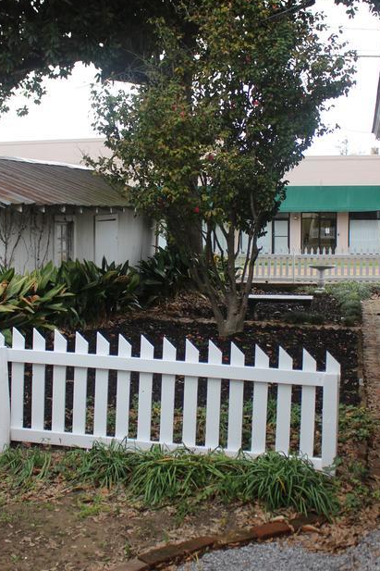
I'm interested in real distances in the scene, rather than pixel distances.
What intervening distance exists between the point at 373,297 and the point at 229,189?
955 cm

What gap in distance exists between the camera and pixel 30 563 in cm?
362

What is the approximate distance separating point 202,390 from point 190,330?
362 centimetres

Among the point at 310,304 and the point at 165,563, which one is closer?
the point at 165,563

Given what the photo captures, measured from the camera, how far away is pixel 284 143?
9052 mm

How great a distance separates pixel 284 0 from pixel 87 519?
753cm

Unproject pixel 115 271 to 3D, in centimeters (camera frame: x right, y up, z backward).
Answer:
(-127, 24, -1196)

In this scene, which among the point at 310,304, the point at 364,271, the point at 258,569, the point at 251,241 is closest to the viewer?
the point at 258,569

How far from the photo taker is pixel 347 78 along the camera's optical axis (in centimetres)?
911

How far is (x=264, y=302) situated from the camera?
530 inches

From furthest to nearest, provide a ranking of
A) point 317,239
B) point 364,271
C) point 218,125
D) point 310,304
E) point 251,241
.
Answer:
point 317,239
point 364,271
point 310,304
point 251,241
point 218,125

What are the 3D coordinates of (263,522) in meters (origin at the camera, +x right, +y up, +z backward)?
(0.42, -1.33, -4.00)

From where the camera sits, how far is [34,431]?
5184 millimetres

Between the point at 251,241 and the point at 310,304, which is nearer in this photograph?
the point at 251,241

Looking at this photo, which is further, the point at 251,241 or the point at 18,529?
the point at 251,241

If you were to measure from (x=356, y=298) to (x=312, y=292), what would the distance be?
7.46 ft

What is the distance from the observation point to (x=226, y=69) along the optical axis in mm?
8902

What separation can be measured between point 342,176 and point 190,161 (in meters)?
22.4

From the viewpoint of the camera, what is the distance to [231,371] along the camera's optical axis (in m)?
4.59

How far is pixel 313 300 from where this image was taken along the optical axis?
1505cm

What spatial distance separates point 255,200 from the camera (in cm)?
952

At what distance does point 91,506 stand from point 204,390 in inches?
109

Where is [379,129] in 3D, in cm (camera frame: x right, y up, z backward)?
(405, 334, -1491)
